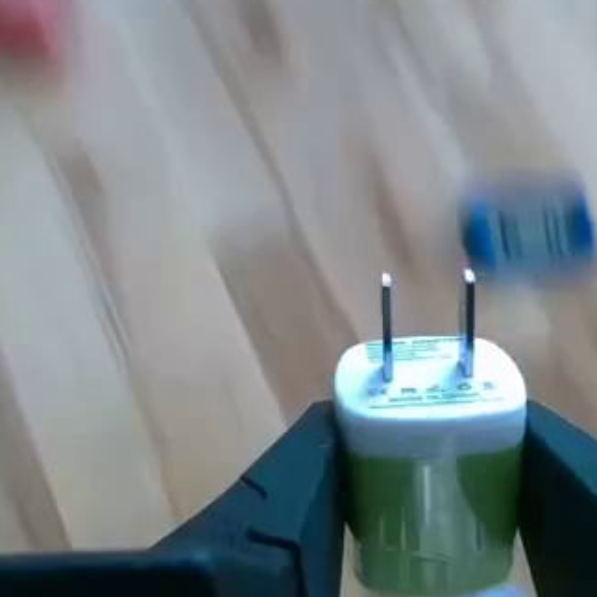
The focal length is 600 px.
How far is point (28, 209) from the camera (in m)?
0.24
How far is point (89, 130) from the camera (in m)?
0.26
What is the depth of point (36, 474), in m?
0.22
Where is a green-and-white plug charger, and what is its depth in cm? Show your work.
Location: (431, 396)
Opposite edges: (426, 336), (444, 596)
Apparent size = √((444 - 426)² + (596 - 336)²) = 261 px
True size ≈ 4.1 cm
Distance from the camera = focal length · true size / apparent size = 600 · 4.1 / 261 = 9.4 cm
